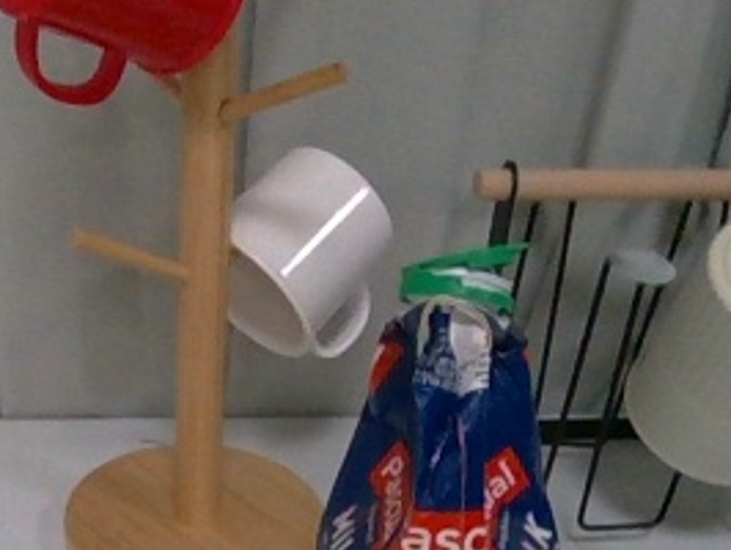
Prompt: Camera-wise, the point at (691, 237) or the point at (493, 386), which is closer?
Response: The point at (493, 386)

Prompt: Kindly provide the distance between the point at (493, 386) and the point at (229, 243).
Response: Around 20.3 centimeters

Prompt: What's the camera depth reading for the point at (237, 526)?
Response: Around 50.9 centimeters

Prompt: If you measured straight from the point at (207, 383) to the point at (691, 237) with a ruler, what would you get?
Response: Around 25.8 centimeters

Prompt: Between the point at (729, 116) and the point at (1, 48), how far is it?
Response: Around 35.9 centimeters

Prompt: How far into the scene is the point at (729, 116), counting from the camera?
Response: Around 60.0 centimeters

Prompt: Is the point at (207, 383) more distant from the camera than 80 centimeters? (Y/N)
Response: N

